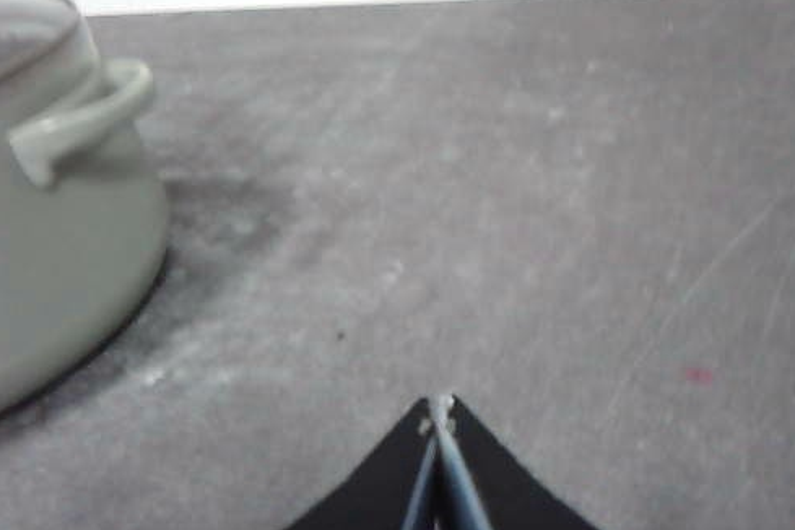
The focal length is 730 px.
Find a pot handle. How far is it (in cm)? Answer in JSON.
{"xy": [59, 134], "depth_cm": 28.1}
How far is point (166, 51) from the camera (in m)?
0.738
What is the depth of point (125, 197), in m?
0.340
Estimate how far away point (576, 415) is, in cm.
29.0
